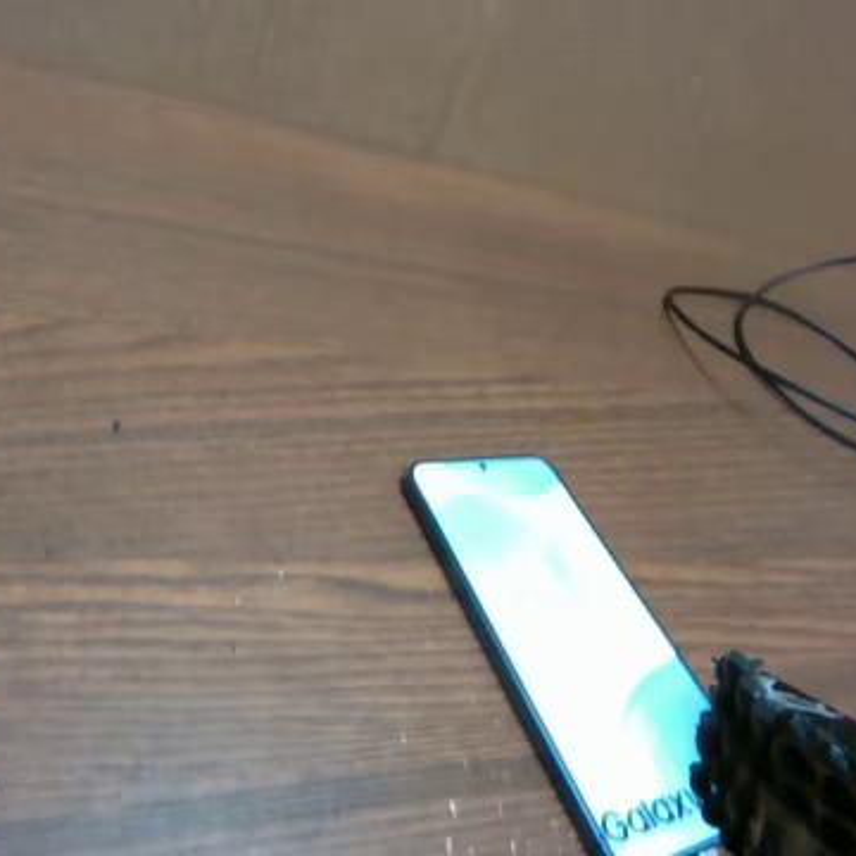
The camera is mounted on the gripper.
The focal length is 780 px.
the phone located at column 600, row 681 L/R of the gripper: right
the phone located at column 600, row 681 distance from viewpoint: 262 mm
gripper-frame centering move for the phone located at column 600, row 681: right: 85 mm and down: 120 mm
